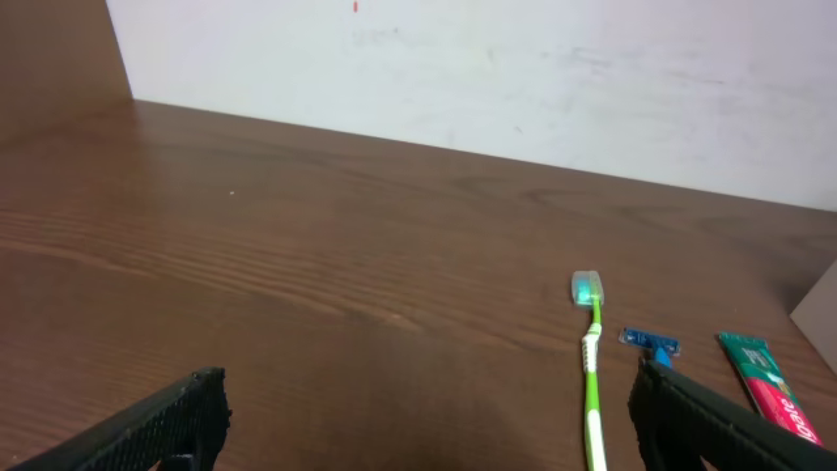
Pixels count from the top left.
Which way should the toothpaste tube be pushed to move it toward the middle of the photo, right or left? left
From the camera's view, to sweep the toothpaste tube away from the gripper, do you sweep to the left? no
